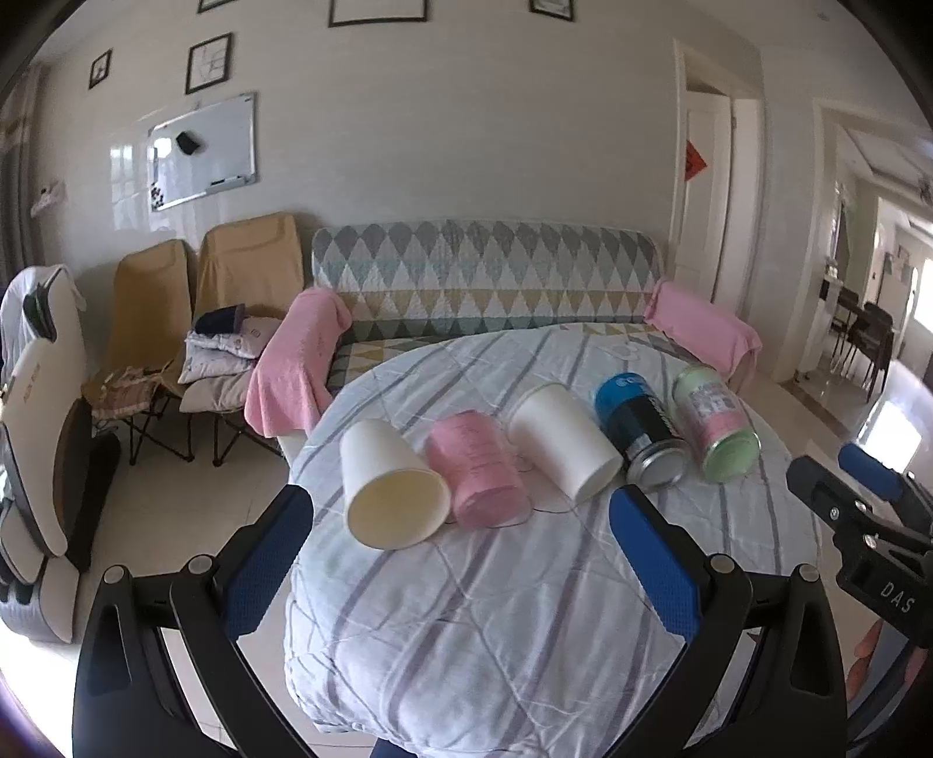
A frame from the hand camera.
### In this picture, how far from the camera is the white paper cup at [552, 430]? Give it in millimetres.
~269 millimetres

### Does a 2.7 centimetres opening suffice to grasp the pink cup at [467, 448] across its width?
no

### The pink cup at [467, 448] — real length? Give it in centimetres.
~8.7 centimetres

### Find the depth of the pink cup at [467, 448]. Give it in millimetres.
~244 millimetres

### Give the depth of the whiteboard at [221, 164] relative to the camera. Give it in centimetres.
~105.2 centimetres

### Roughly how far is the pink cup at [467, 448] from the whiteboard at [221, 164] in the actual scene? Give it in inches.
~63.2 inches

